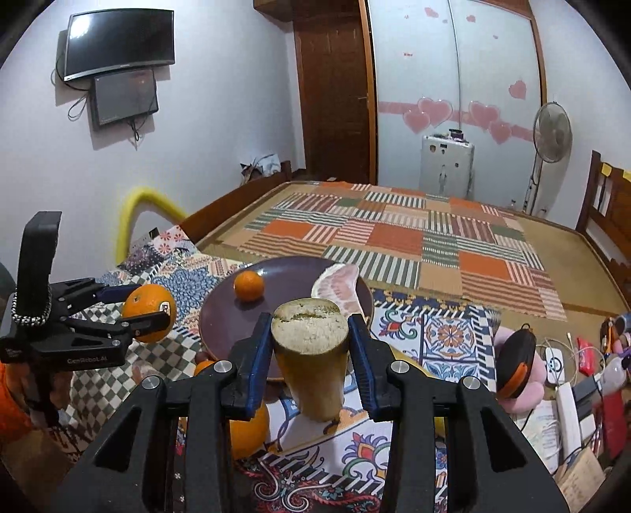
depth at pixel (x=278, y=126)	7.4 ft
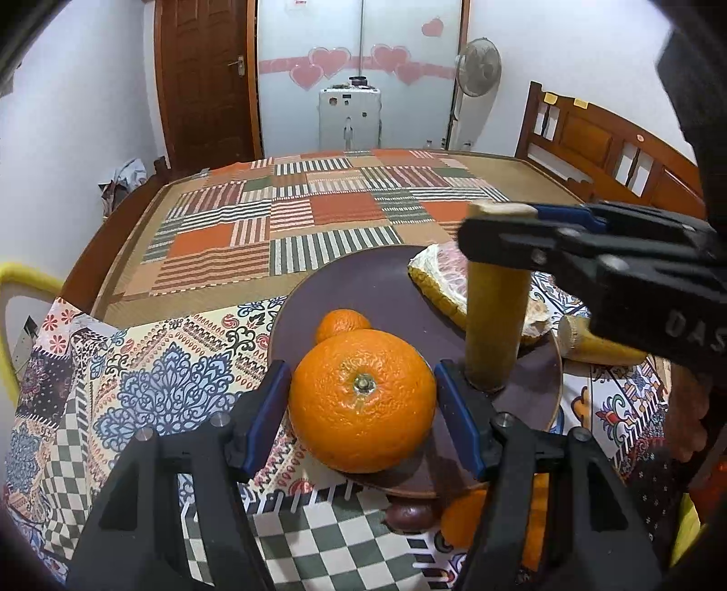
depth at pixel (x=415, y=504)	0.3 ft
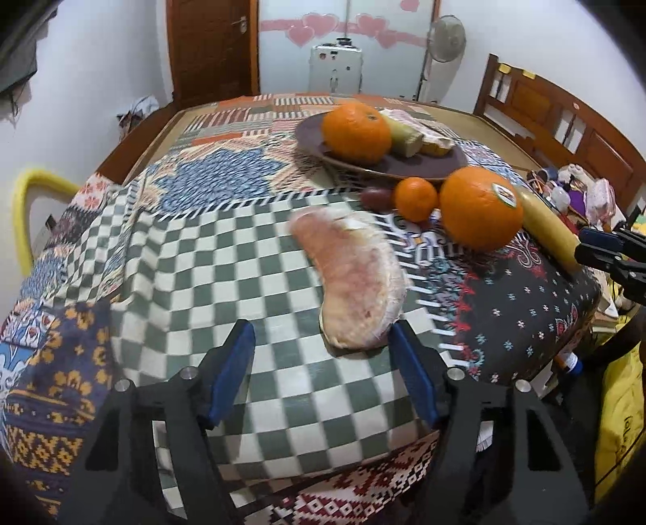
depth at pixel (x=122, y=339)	0.3 ft
